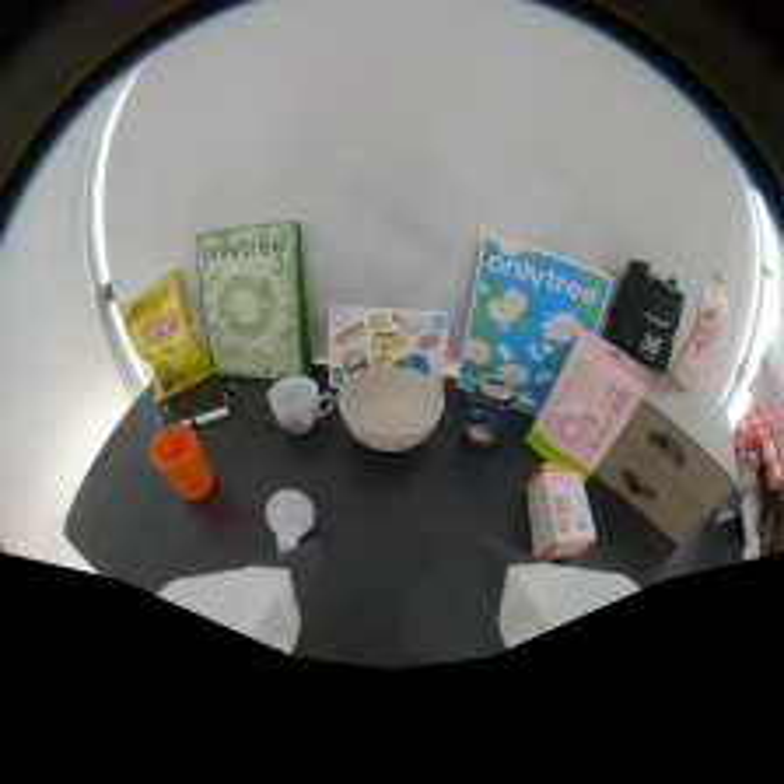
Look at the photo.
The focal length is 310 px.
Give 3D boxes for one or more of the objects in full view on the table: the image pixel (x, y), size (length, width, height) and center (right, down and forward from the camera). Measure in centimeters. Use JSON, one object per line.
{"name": "orange and white box", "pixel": [561, 519], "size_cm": [11.6, 7.0, 6.2], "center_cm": [20.9, 15.9, 32.6]}
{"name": "orange cup", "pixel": [176, 449], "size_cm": [8.6, 7.7, 9.1], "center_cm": [-28.5, 9.9, 33.4]}
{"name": "white mug", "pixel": [295, 400], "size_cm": [10.2, 7.8, 6.9], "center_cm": [-13.3, 2.1, 46.0]}
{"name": "beige bowl", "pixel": [383, 407], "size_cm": [15.1, 14.4, 7.4], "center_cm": [0.3, 3.6, 44.9]}

